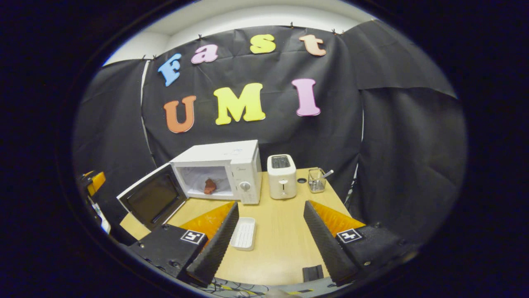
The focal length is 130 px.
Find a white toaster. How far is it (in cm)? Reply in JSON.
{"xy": [279, 164], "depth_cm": 60.1}
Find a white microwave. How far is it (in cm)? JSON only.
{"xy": [225, 162], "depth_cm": 48.3}
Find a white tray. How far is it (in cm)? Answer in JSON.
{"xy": [243, 236], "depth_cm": 35.6}
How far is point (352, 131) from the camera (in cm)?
80.5
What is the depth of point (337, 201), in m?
0.489
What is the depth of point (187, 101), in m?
0.782
